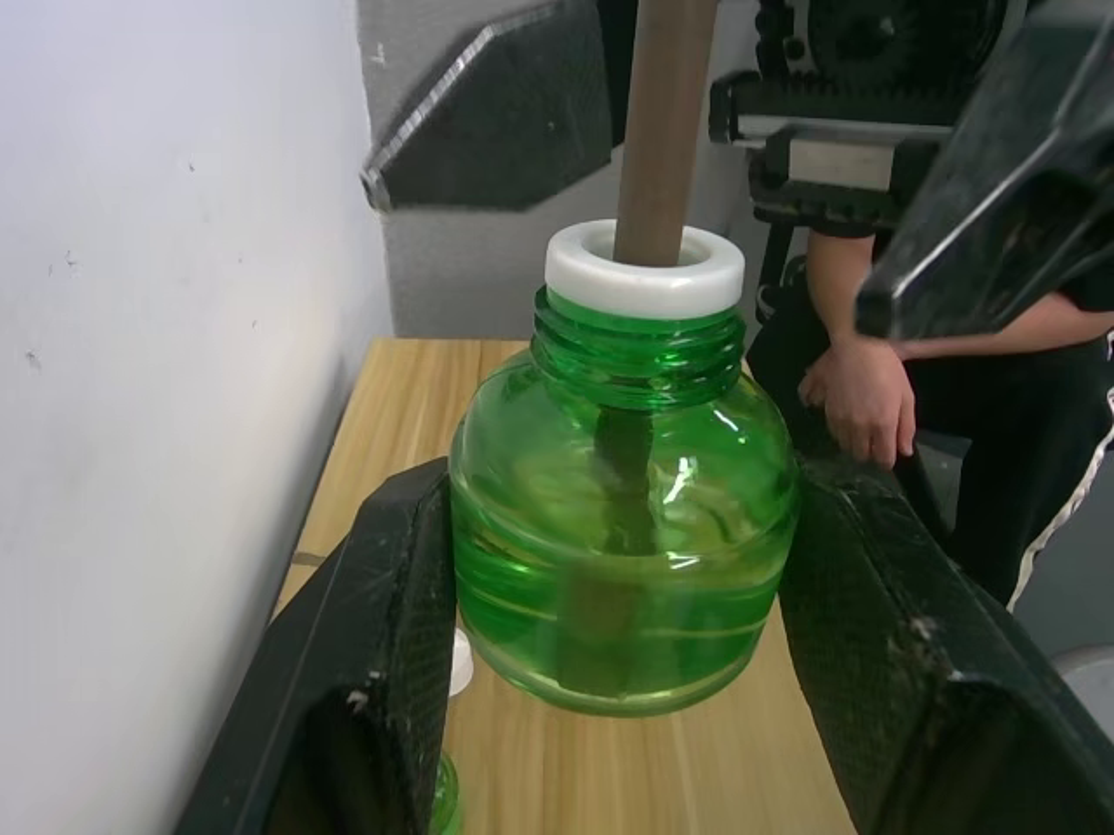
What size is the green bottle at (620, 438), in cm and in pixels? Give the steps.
Actual size: about 5.8 cm
Edge pixels: (609, 221), (636, 716)
Size in the image = sqrt((636 - 609)^2 + (716 - 221)^2) = 496 px
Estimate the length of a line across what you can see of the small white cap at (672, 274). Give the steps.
Actual size: about 2.0 cm
Edge pixels: (547, 263), (741, 280)
Size in the image = sqrt((741 - 547)^2 + (280 - 263)^2) = 195 px
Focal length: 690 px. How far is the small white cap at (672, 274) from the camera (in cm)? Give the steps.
Depth = focal length * actual size / size in the image = 690 * 2.0 / 195 = 7.1 cm
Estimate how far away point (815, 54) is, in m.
0.117
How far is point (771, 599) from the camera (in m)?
0.081
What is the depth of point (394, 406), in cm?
47.0
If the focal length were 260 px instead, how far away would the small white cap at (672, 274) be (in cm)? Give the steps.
Depth = focal length * actual size / size in the image = 260 * 2.0 / 195 = 2.7 cm
